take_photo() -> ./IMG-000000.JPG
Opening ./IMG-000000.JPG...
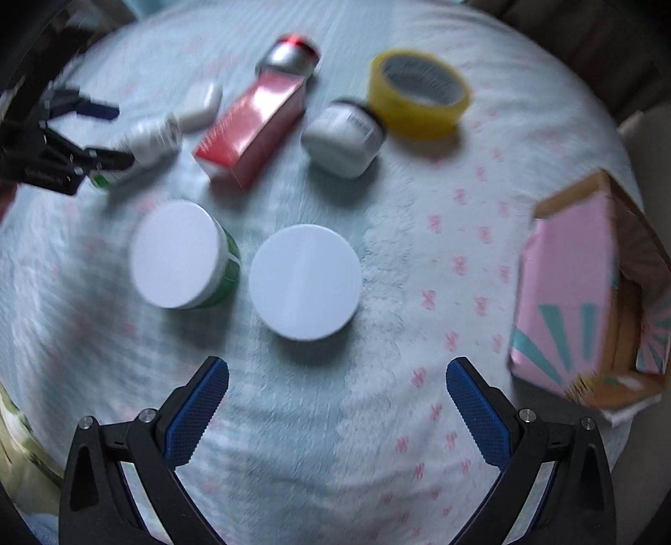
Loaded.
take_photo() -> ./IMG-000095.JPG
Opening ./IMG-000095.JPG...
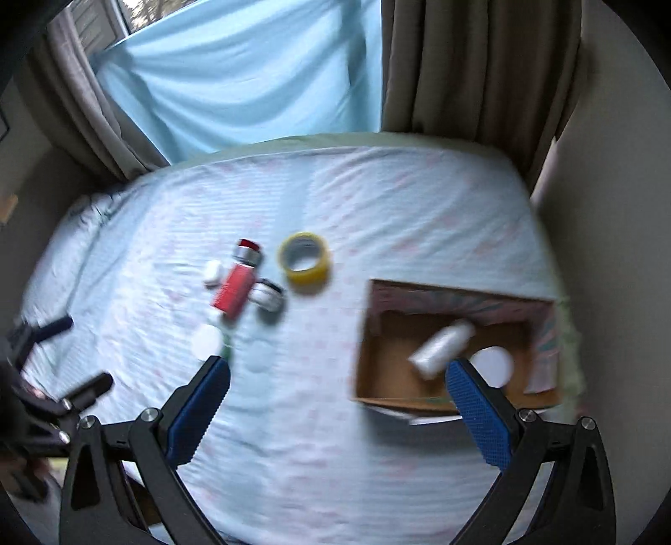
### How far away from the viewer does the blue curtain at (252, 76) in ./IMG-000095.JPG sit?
Seen from the camera, the blue curtain at (252, 76) in ./IMG-000095.JPG lies at a depth of 0.673 m.

